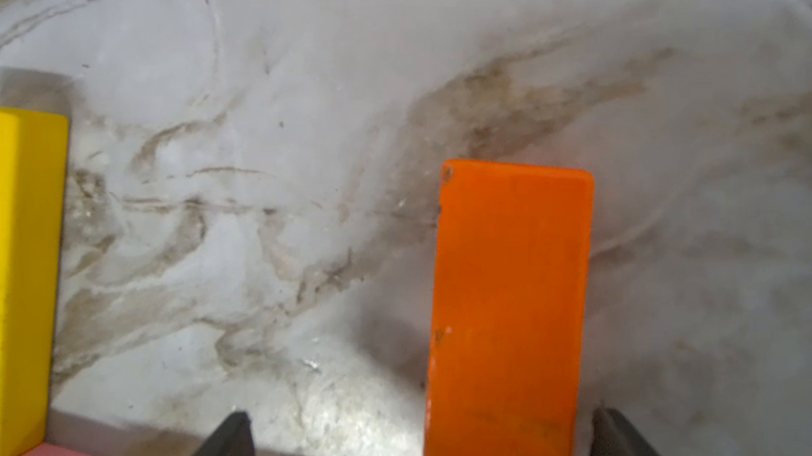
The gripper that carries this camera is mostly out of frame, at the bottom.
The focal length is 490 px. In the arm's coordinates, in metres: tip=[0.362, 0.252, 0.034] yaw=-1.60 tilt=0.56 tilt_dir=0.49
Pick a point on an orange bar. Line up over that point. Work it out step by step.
Orange bar: pixel (508, 329)
Spot straight below the gripper: (431, 433)
Offset right in the picture ≈ 0.014 m
Offset up in the picture ≈ 0.021 m
Picture right, in the arm's axes = (cos(yaw), sin(yaw)) = (cos(-1.60), sin(-1.60)) = (-0.029, -1.000)
Picture up, in the arm's axes = (-sin(yaw), cos(yaw)) = (1.000, -0.029)
Move = offset right · picture right + offset up · picture up = 0.014 · (-0.029, -1.000) + 0.021 · (1.000, -0.029) = (0.021, -0.015) m
Target = tip + move = (0.362, 0.252) + (0.021, -0.015) = (0.383, 0.237) m
Length of the move = √(0.021² + (-0.015)²) = 0.026 m
Lined up before moving (within 0.02 m)? 0.026 ≥ 0.02, so no
